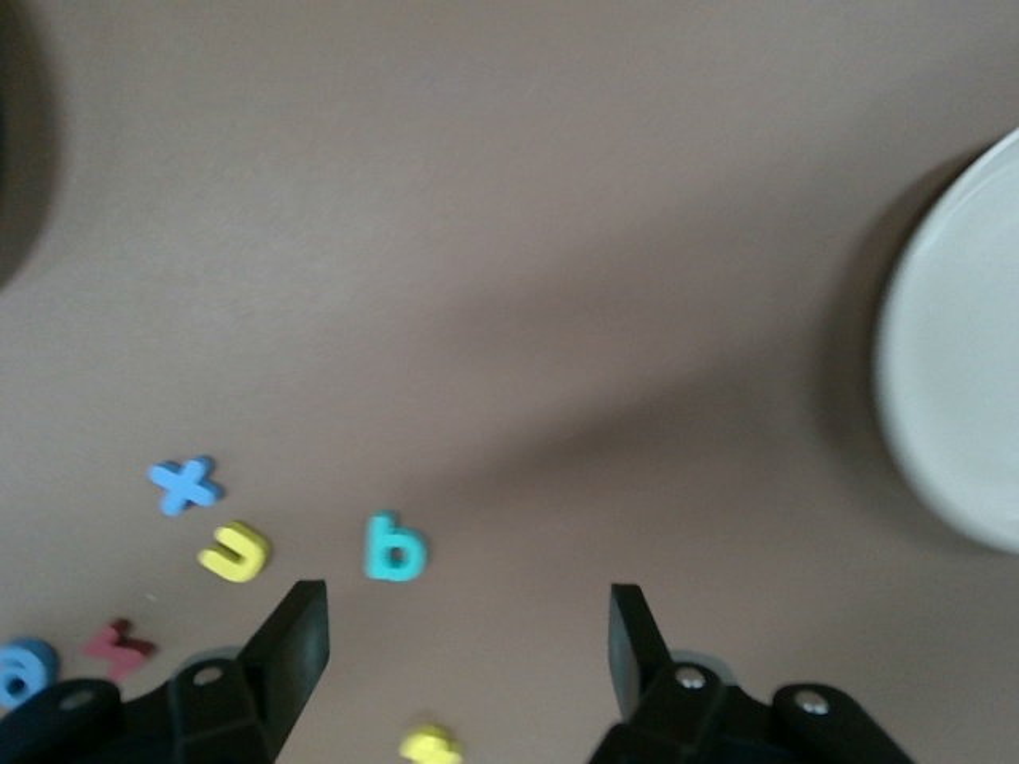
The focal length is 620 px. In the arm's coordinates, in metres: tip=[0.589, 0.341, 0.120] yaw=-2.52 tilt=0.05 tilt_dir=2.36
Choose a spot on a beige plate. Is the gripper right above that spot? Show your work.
Beige plate: at (956, 384)
Spot straight below the gripper: (485, 467)
Offset right in the picture ~ 0.214 m
Offset up in the picture ~ 0.038 m
Picture right, in the arm's axes = (cos(yaw), sin(yaw)) = (cos(-2.52), sin(-2.52)) = (-0.813, -0.582)
Picture up, in the arm's axes = (-sin(yaw), cos(yaw)) = (0.582, -0.813)
Move = offset right * picture right + offset up * picture up = 0.214 * (-0.813, -0.582) + 0.038 * (0.582, -0.813) = (-0.152, -0.155) m
Goal = tip + move = (0.589, 0.341) + (-0.152, -0.155) = (0.437, 0.186) m
Length of the move = sqrt((-0.152)**2 + (-0.155)**2) = 0.217 m
Lined up (within 0.02 m)? 0.217 >= 0.02, so no
